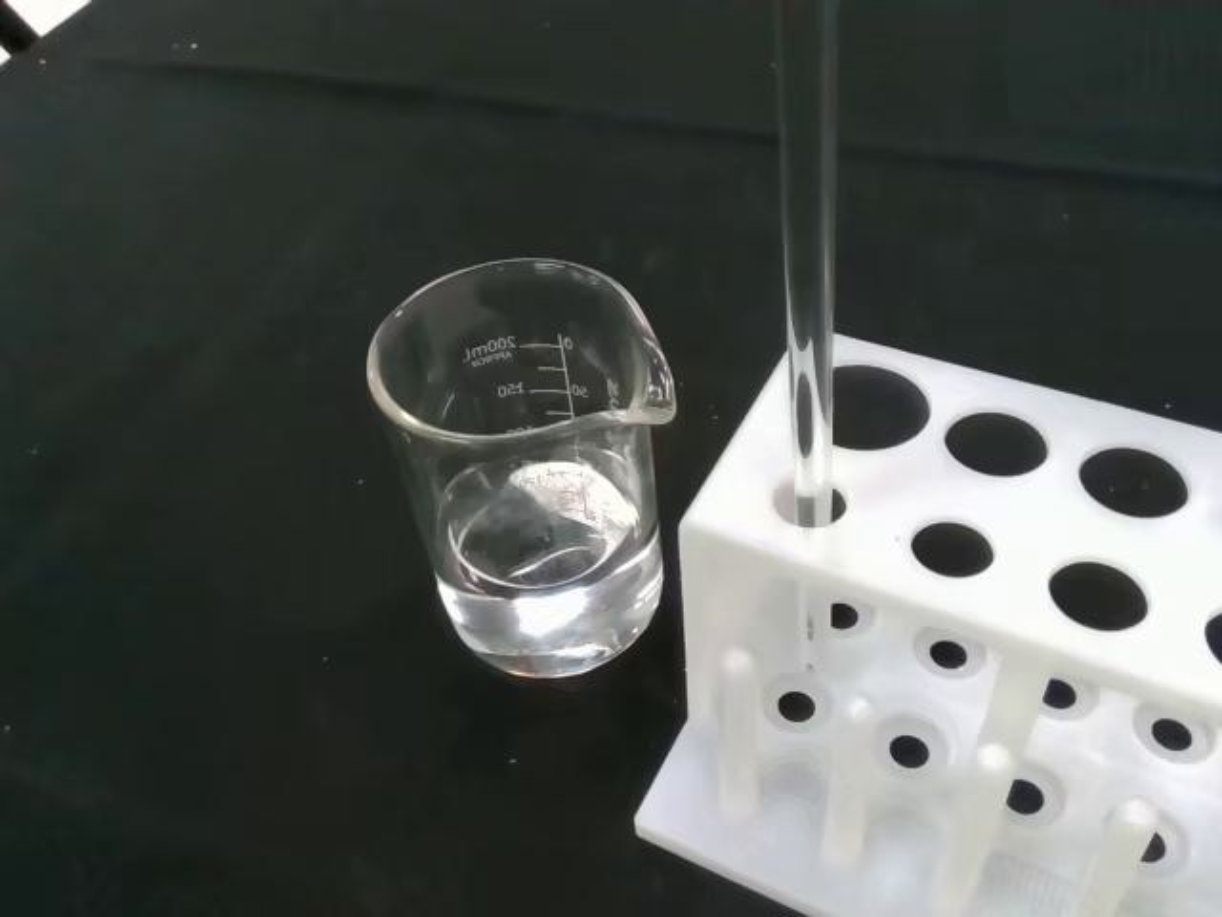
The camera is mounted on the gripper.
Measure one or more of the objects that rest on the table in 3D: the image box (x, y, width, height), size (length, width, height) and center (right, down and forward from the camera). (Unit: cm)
- clear glass beaker: [367, 260, 309, 416], [6.6, 6.5, 9.9], [-2.0, 0.7, 31.1] cm

